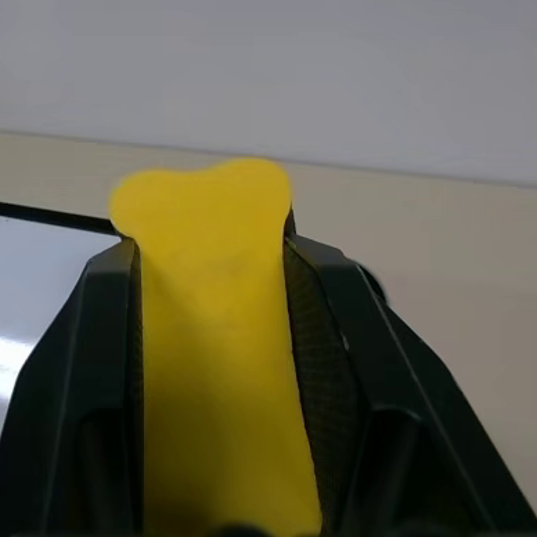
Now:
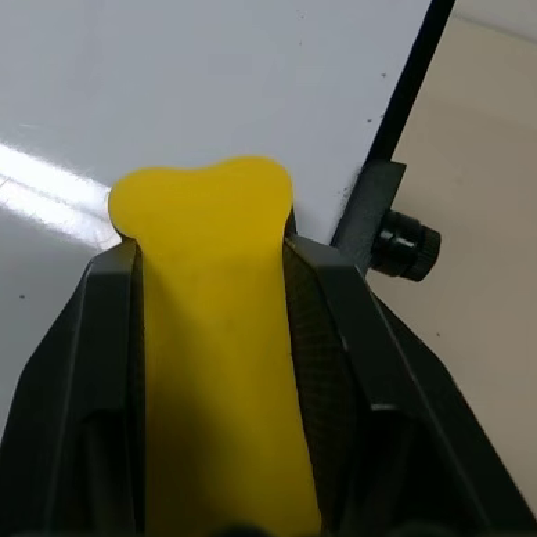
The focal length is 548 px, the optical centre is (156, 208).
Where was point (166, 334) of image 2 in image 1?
moved
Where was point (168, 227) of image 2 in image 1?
moved
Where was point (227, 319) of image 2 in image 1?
moved
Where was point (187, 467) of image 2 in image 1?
moved
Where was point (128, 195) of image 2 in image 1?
moved
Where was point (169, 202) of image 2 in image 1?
moved
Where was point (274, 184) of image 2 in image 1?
moved
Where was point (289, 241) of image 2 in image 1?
on the gripper
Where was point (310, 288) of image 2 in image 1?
on the gripper
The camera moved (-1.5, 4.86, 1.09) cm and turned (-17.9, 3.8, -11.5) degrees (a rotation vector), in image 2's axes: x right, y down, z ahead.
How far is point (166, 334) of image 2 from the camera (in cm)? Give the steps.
Same point in image 1: it moved, so can't triangulate
Estimated depth ~ 9.5 cm
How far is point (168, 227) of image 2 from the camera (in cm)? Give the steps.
Same point in image 1: it moved, so can't triangulate
Estimated depth ~ 10.2 cm
